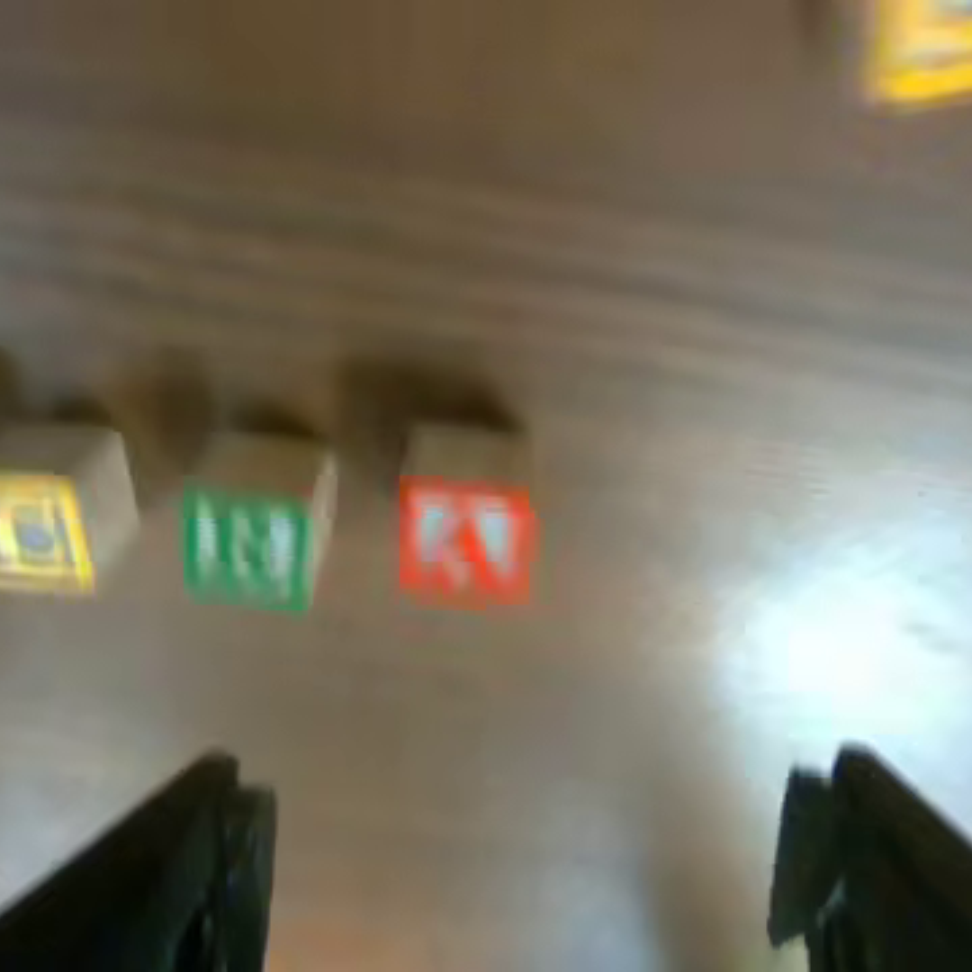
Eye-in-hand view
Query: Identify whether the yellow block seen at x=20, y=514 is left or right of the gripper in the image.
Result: left
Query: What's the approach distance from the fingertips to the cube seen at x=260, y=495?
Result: ~112 millimeters
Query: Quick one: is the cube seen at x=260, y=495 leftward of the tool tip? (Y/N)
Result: Y
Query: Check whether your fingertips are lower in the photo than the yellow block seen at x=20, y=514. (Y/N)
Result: Y
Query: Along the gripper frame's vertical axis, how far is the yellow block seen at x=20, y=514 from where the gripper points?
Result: down by 20 millimeters
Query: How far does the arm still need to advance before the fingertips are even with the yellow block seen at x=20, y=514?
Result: ~111 millimeters
